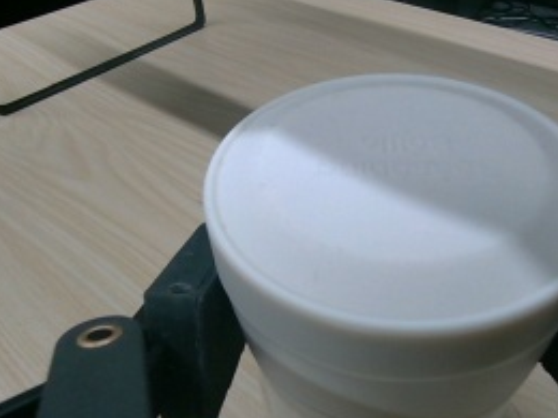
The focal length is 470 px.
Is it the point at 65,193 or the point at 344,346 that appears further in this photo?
the point at 65,193

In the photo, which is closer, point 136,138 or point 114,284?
point 114,284

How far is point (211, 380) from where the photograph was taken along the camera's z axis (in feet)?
0.26

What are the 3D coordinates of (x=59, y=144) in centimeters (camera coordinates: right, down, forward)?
(-15.3, -4.5, 35.1)

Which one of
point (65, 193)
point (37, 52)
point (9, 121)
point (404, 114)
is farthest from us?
point (37, 52)

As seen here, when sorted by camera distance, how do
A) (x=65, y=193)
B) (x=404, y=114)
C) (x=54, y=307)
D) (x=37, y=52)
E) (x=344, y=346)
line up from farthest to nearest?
(x=37, y=52)
(x=65, y=193)
(x=54, y=307)
(x=404, y=114)
(x=344, y=346)

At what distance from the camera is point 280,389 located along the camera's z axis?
80 millimetres

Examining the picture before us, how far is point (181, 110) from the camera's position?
1.237ft

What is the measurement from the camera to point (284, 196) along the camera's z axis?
7.6 cm

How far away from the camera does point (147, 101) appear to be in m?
0.39

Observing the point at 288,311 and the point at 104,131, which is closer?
the point at 288,311

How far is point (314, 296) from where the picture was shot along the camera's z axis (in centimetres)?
6.2

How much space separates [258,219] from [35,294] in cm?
21.9

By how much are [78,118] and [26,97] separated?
0.192 ft

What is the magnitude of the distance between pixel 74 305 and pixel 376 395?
213 millimetres

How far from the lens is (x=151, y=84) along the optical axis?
0.41 metres

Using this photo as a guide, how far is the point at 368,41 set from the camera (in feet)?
1.46

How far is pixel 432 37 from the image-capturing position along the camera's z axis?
444mm

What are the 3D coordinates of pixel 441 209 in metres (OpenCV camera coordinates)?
(0.025, 0.000, 0.071)

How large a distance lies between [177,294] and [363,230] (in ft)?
0.10

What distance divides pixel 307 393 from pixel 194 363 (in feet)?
0.06

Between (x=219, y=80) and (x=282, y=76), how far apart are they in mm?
53

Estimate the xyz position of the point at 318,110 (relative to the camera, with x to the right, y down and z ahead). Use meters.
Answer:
(0.008, -0.019, 0.091)
